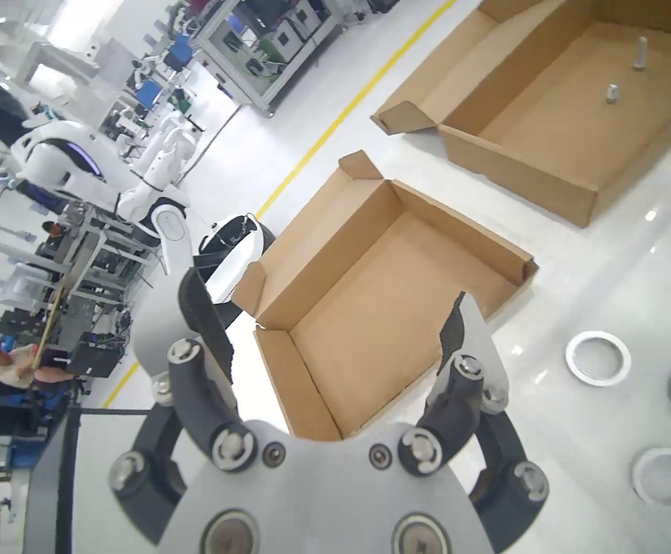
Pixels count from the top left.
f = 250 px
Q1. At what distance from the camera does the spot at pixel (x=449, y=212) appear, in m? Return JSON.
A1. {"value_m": 0.284}

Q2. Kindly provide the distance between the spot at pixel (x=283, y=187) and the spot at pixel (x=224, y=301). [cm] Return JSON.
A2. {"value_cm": 107.8}

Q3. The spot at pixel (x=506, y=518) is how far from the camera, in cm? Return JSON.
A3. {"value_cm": 5.3}

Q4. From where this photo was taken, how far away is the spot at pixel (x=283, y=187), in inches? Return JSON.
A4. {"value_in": 79.0}

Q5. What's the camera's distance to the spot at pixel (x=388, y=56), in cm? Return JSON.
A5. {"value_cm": 182.6}

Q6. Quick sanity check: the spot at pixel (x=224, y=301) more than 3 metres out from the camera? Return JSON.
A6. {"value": false}

